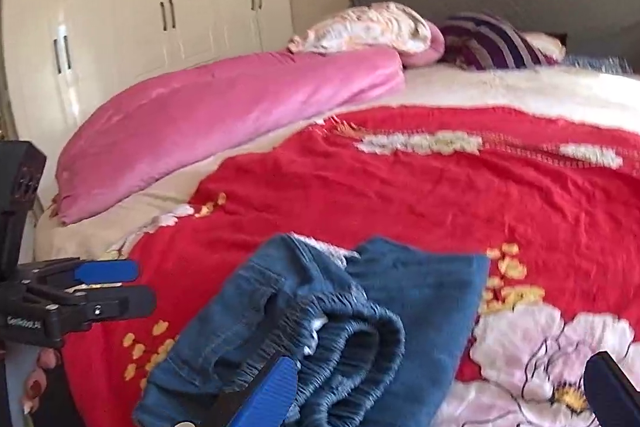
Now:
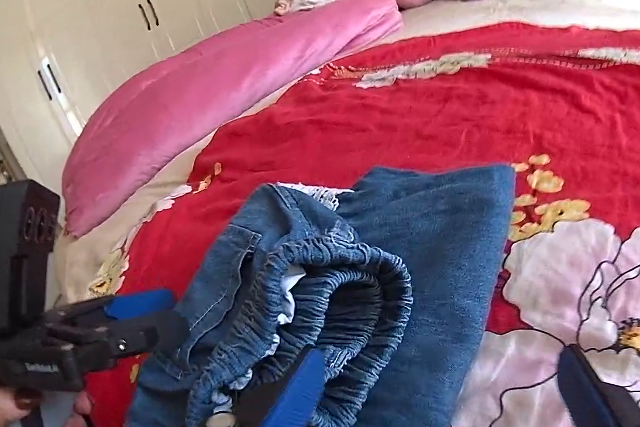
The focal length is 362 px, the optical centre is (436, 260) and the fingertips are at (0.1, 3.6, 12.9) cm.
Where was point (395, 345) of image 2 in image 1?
[388, 381]
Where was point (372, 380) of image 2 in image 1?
[369, 404]
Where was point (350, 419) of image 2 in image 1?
out of view
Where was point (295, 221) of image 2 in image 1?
[315, 275]
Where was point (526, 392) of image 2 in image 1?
[480, 426]
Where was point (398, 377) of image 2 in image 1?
[387, 405]
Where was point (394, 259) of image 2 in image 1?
[395, 318]
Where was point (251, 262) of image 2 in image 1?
[275, 300]
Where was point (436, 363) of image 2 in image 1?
[416, 398]
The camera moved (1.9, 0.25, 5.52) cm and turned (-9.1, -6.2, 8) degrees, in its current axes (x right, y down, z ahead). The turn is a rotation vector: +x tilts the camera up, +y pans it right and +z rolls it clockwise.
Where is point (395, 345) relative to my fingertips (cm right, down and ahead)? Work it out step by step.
Same point in image 1: (388, 381)
Lens distortion: small
With the camera's turn undone = (388, 381) rotated by (9.1, 6.2, -8) degrees = (441, 322)
Shift in x = 441 - 395 = 46 px
Pixels from centre = 441 - 436 = 5 px
Depth = (focal length × move right - pixels from centre × move ahead) / shift = (362 × 1.9 - 5 × 5.52) / 46 = (687.8 - 27.6) / 46 = 660.2 / 46 = 14.4 cm
Right of the camera ≈ -1.7 cm
Down from the camera ≈ 3.5 cm
From the fingertips = (right, down, depth) - fingertips = (-1.7, 3.5, 14.4) - (0.1, 3.6, 12.9) = (-1.8, -0.1, 1.5) cm
Between the fingers? maybe
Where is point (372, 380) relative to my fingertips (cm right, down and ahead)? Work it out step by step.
Same point in image 1: (369, 404)
Lens distortion: small
With the camera's turn undone = (369, 404) rotated by (9.1, 6.2, -8) degrees = (427, 344)
Shift in x = 427 - 372 = 55 px
Pixels from centre = 427 - 436 = -9 px
Depth = (focal length × move right - pixels from centre × move ahead) / shift = (362 × 1.9 - (-9) × 5.52) / 55 = (687.8 - (-49.68)) / 55 = 737.48 / 55 = 13.4 cm
Right of the camera ≈ -2.5 cm
Down from the camera ≈ 4.7 cm
From the fingertips = (right, down, depth) - fingertips = (-2.5, 4.7, 13.4) - (0.1, 3.6, 12.9) = (-2.6, 1.1, 0.5) cm
Between the fingers? maybe
